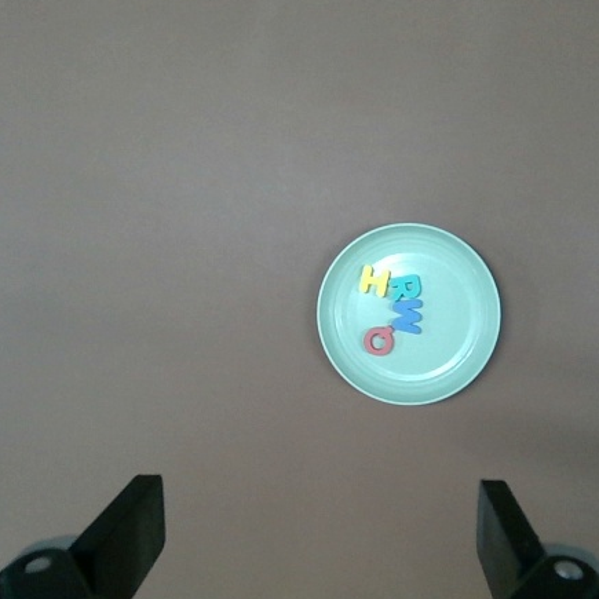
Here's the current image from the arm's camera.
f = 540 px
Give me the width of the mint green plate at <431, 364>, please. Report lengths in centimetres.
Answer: 19.9 centimetres
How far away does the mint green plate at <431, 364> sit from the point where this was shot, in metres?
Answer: 0.600 metres
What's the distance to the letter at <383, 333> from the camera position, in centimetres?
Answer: 60.7 centimetres
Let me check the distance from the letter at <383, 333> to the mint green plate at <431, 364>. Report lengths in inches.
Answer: 2.5 inches
